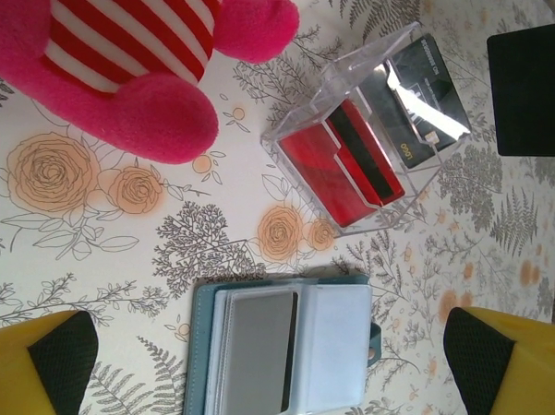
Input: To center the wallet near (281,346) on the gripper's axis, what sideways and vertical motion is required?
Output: right: 1.1 centimetres, down: 13.4 centimetres
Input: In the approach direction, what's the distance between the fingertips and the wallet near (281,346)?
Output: roughly 11.0 centimetres
